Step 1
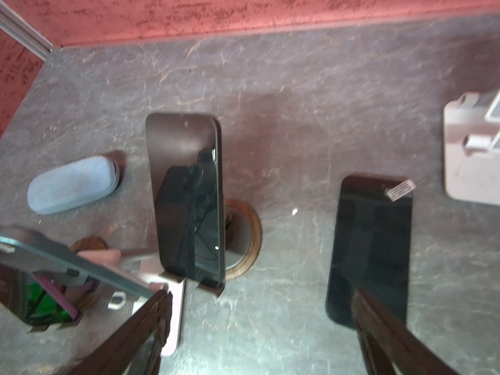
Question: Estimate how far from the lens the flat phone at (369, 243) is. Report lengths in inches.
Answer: 8.6 inches

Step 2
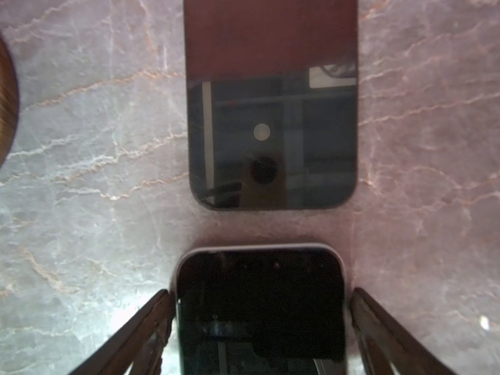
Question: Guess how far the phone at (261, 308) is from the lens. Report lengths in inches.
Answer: 3.5 inches

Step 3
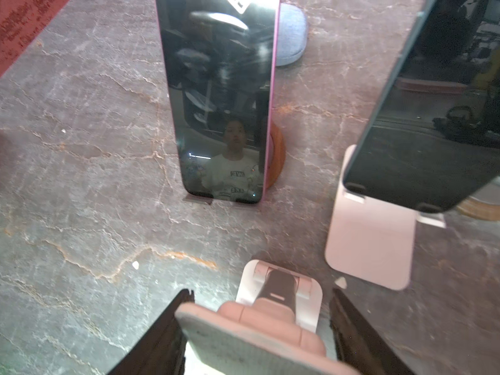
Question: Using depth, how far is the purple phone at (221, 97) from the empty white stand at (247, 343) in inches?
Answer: 4.9 inches

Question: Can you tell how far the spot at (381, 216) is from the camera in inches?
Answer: 7.2 inches

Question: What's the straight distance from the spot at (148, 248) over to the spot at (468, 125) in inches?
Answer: 9.8 inches

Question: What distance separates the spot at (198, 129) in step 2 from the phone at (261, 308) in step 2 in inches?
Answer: 3.0 inches

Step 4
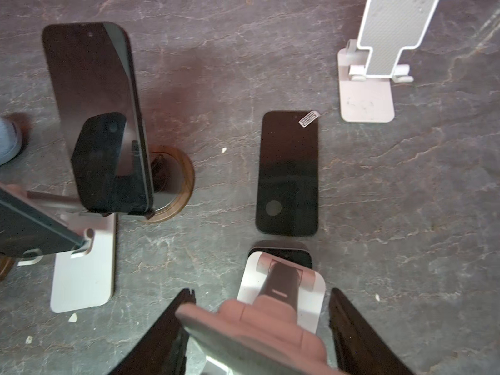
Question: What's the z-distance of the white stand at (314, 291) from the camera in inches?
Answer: 6.3 inches

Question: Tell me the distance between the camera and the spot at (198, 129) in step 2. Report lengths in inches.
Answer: 3.6 inches

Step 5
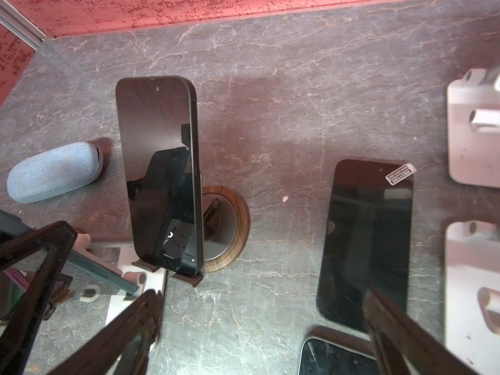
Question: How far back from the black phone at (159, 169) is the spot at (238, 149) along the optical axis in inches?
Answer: 4.2 inches

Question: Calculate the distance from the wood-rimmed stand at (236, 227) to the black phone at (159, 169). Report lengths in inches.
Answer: 4.0 inches

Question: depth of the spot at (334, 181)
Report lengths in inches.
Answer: 8.7 inches

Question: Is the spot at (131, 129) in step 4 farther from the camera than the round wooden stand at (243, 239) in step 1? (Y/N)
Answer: N

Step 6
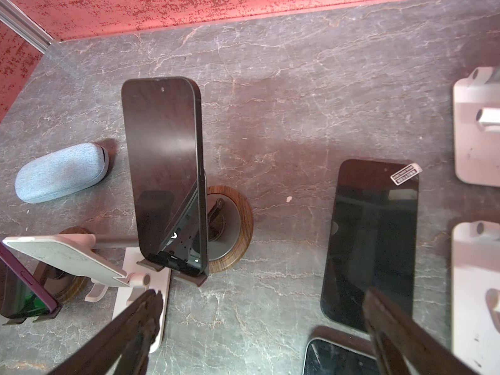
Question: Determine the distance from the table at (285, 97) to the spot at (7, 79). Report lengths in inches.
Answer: 27.6 inches

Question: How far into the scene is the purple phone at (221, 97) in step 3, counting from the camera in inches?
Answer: 5.4 inches

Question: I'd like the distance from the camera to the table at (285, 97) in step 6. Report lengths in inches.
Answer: 11.0 inches

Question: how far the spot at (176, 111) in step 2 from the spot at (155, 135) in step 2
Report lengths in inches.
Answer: 0.5 inches

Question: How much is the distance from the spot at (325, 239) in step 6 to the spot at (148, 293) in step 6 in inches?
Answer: 6.6 inches

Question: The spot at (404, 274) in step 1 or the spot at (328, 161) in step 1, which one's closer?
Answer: The spot at (404, 274) in step 1

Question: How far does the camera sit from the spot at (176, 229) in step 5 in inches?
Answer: 6.9 inches

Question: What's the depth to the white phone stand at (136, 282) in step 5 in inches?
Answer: 8.2 inches

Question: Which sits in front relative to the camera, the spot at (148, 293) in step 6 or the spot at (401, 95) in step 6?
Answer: The spot at (148, 293) in step 6

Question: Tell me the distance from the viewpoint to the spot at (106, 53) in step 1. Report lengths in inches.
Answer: 18.5 inches

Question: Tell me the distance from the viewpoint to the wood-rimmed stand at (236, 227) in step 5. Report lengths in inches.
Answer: 9.2 inches

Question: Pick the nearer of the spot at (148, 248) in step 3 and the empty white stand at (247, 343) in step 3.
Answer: The empty white stand at (247, 343) in step 3

